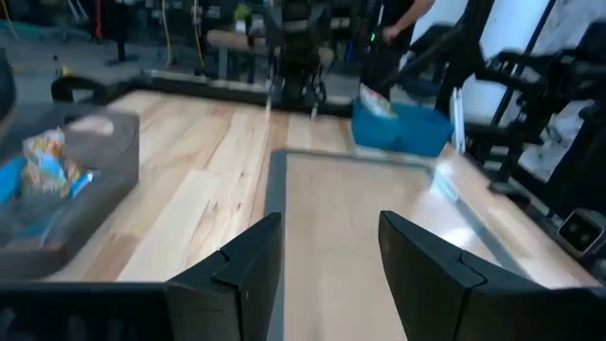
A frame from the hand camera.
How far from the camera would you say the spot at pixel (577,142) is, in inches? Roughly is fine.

83 inches

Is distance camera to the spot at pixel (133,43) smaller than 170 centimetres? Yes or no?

no

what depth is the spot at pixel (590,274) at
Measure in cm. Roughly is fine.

36 centimetres

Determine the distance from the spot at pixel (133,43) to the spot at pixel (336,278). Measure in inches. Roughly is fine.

185 inches

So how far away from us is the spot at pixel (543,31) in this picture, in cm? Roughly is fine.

242 centimetres

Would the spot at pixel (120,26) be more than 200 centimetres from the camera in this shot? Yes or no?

yes

